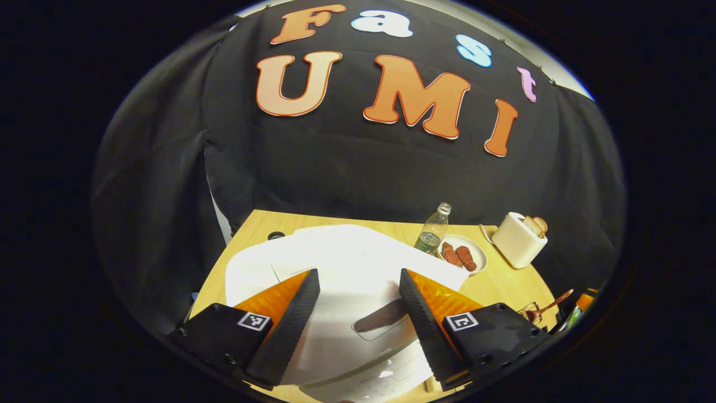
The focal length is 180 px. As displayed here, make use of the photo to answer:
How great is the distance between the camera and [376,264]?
180mm

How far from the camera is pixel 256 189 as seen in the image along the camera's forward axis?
661mm

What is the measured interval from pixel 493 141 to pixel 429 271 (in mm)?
725

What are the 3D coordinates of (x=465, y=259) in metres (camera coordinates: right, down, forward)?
(0.348, 0.206, 0.475)

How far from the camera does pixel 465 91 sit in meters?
0.441

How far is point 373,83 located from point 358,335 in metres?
0.653

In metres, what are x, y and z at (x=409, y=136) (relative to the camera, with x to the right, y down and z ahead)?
(0.176, -0.256, 0.549)

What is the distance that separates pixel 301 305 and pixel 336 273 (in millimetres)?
70

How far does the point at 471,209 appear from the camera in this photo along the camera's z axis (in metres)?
0.720

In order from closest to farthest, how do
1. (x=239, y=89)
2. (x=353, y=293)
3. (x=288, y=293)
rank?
1. (x=288, y=293)
2. (x=353, y=293)
3. (x=239, y=89)

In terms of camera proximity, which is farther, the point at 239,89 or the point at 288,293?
the point at 239,89

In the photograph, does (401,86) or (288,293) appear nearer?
(288,293)

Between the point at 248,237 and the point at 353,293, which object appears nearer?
the point at 353,293

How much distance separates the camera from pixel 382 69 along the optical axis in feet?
1.366

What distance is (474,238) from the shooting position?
0.610 metres

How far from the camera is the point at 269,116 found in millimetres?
497

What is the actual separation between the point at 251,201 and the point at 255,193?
72 mm

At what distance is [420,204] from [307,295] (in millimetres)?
655

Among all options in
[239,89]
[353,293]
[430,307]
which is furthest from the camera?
[239,89]

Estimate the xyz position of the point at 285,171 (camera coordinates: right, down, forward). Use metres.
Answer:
(-0.264, -0.132, 0.614)

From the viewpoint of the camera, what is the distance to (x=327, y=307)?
132 mm

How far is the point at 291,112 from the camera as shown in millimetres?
494

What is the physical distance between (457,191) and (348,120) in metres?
0.534
